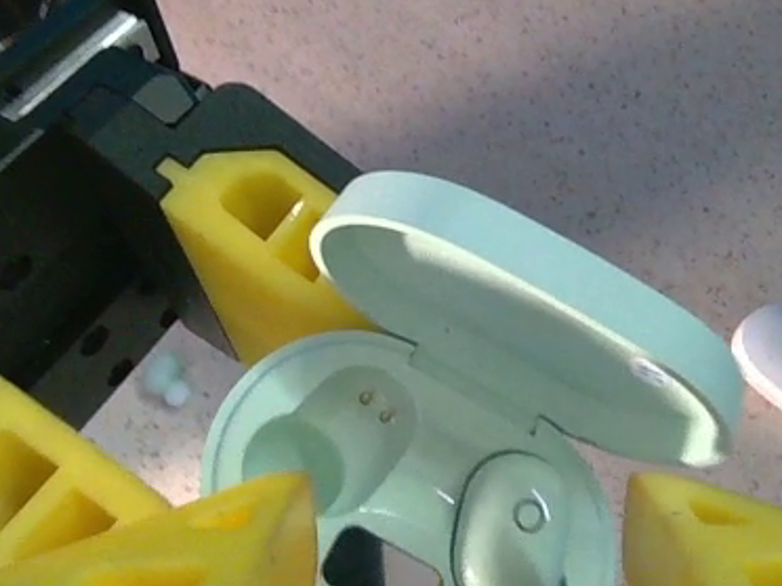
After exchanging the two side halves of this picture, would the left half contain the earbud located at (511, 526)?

yes

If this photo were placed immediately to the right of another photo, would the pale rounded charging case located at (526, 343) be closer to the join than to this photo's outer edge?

no

